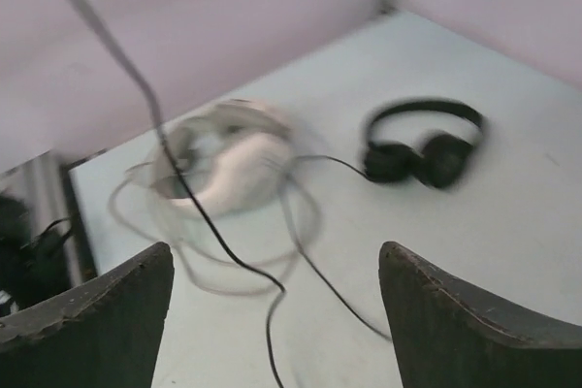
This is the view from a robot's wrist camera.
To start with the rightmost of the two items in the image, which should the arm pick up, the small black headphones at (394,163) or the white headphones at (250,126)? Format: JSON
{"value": "the small black headphones"}
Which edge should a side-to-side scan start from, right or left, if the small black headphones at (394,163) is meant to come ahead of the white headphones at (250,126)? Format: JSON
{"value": "right"}
